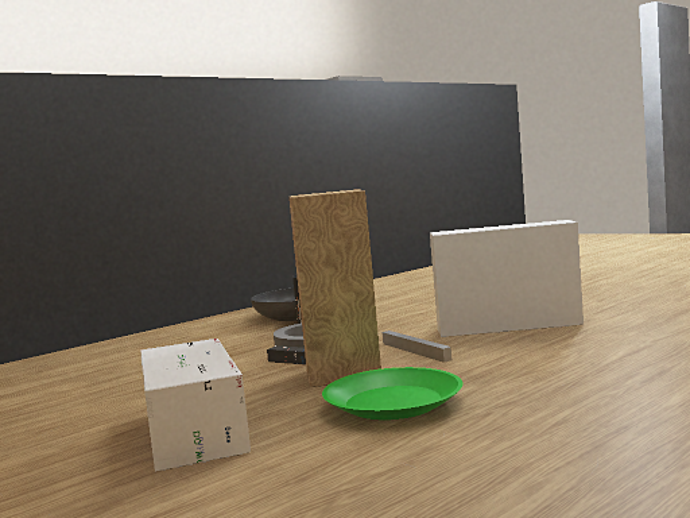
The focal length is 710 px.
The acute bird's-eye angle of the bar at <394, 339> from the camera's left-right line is 61°.
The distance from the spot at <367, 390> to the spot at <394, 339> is 19 cm.
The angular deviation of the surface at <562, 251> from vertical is 0°.
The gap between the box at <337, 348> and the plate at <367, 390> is 2 cm.
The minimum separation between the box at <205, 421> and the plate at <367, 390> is 8 cm.
